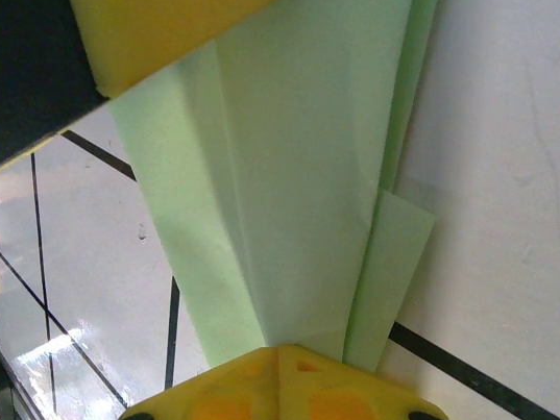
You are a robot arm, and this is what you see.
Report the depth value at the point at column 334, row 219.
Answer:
75 millimeters
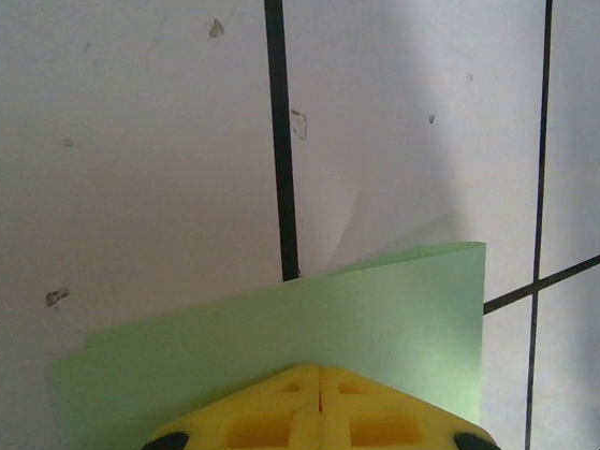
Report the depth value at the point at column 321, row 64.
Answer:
86 millimeters
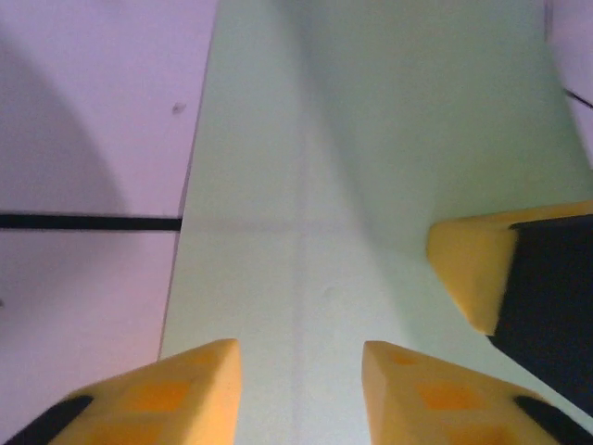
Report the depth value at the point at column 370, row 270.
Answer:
144 millimeters
